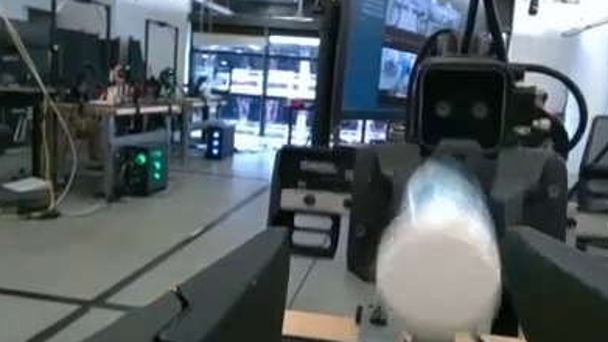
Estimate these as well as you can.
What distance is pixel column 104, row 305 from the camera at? 2670 millimetres.
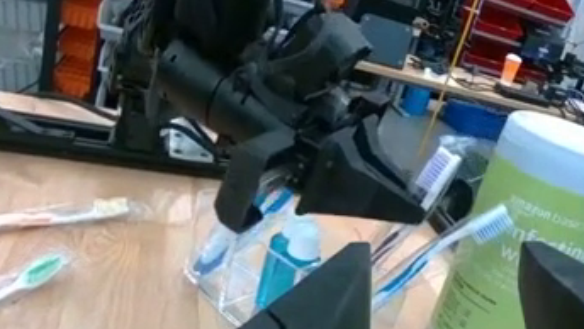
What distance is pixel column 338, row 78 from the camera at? 350 millimetres.
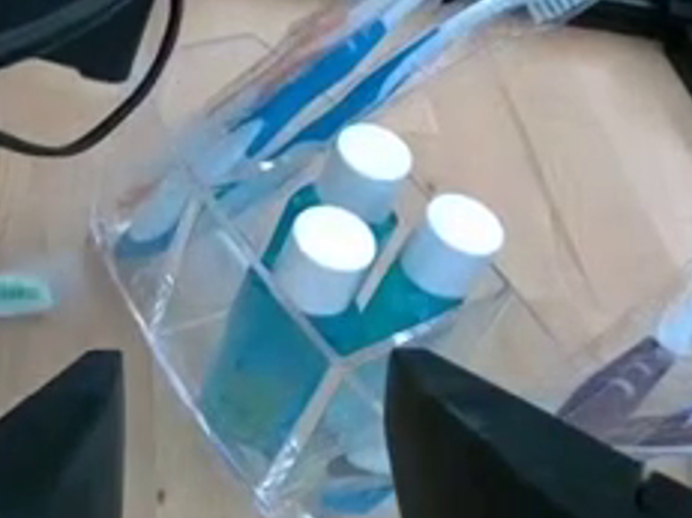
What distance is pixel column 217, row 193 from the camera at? 321 millimetres.
